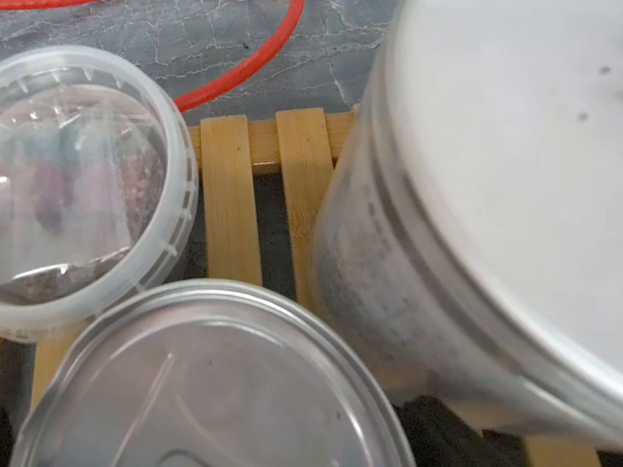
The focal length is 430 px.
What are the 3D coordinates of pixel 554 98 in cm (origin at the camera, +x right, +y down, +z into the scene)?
(3.4, -1.9, 7.2)

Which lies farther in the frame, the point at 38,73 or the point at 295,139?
the point at 295,139

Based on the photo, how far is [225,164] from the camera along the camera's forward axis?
0.557 ft

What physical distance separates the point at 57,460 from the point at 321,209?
0.346 ft

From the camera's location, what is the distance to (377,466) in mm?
86

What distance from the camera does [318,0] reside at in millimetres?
226

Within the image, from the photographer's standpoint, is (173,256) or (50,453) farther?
(173,256)

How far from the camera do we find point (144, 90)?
10.1 centimetres

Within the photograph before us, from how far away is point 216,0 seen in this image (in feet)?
0.716

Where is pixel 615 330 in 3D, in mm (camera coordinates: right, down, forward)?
(33, 10, 62)

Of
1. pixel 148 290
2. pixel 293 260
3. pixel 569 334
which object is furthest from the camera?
pixel 293 260

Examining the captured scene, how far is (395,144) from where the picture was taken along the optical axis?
70mm

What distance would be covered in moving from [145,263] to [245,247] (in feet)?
0.226

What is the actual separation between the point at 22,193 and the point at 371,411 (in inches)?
3.60

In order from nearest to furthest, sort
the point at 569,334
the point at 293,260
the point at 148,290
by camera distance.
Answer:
1. the point at 569,334
2. the point at 148,290
3. the point at 293,260

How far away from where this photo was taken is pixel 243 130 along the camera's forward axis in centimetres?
17.5

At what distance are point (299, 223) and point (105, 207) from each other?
83 millimetres

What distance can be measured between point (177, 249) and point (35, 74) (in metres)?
0.060

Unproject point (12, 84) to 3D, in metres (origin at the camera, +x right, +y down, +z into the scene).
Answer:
(-0.080, -0.037, 0.099)

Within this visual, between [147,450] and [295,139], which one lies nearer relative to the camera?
[147,450]

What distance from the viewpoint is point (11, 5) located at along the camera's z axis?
186mm

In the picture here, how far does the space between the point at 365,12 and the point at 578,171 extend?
18.8 cm

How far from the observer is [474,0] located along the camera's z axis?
0.079 m
